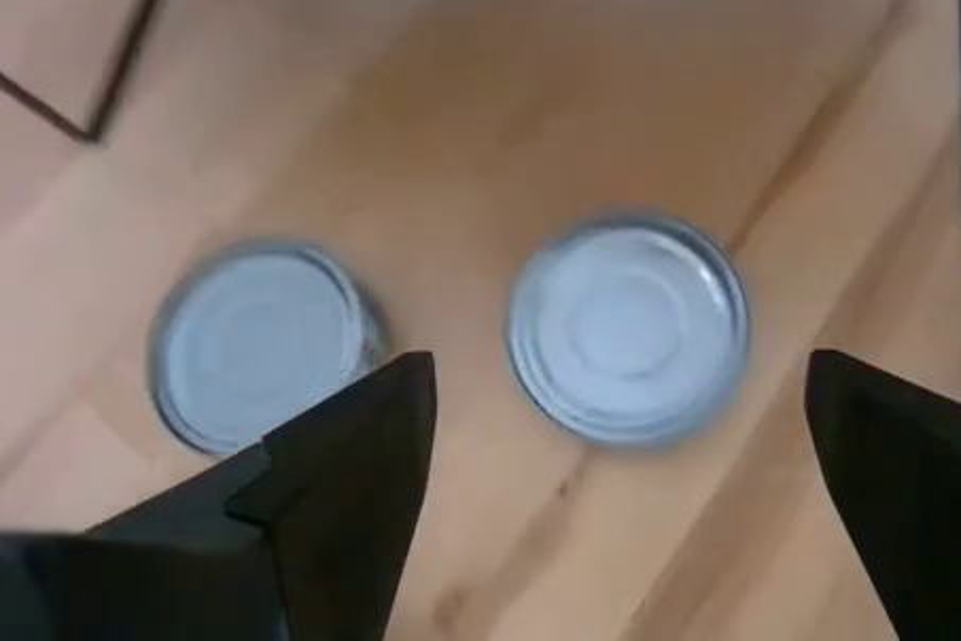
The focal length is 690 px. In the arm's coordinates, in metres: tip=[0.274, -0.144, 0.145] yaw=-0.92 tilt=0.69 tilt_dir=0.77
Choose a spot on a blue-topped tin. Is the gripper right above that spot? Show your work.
Blue-topped tin: pixel (628, 327)
Spot straight below the gripper: (618, 451)
Offset right in the image ≈ 0.005 m
Offset up in the image ≈ 0.044 m
Image right, in the arm's axes = (cos(yaw), sin(yaw)) = (cos(-0.92), sin(-0.92)) = (0.606, -0.796)
Image up, in the arm's axes = (-sin(yaw), cos(yaw)) = (0.796, 0.606)
Move = offset right × image right + offset up × image up = 0.005 × (0.606, -0.796) + 0.044 × (0.796, 0.606) = (0.038, 0.023) m
New position = tip + move = (0.274, -0.144) + (0.038, 0.023) = (0.312, -0.121) m
Distance to move = √(0.038² + 0.023²) = 0.044 m
Lined up (within 0.02 m)? 0.044 ≥ 0.02, so no
